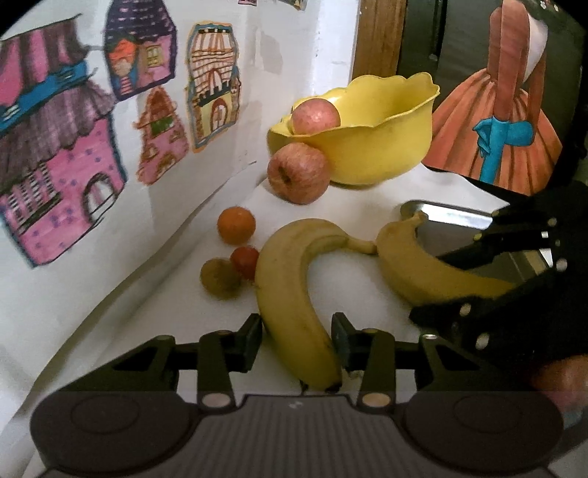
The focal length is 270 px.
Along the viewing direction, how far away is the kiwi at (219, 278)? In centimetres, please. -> 17.8
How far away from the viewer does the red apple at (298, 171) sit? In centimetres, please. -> 25.9
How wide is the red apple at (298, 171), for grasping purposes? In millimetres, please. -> 67
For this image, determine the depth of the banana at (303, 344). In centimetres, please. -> 13.0
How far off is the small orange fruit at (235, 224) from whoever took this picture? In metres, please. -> 0.221
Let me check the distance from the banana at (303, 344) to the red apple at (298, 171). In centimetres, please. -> 18.0
